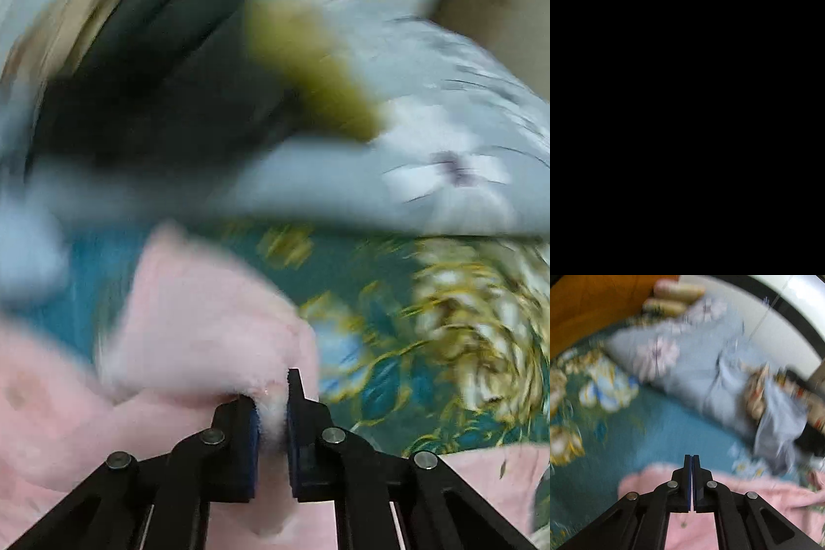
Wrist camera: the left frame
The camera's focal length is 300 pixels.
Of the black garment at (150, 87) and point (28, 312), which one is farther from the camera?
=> point (28, 312)
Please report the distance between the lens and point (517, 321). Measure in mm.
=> 276 millimeters
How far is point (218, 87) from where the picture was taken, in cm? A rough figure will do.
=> 16 centimeters
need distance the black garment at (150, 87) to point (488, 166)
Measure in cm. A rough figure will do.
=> 38 centimeters
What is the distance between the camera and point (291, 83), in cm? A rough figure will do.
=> 21 centimeters
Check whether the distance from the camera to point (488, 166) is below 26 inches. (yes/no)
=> yes
